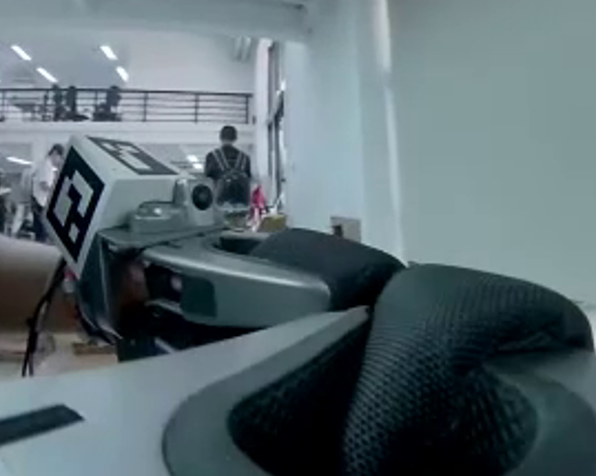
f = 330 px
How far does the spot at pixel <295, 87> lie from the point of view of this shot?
3.39m.
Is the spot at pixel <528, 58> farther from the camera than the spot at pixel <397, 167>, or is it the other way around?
The spot at pixel <397, 167>.
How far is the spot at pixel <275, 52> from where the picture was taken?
4.33m.
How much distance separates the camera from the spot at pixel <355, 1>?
1.82m.
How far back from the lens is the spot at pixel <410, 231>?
1.90m.
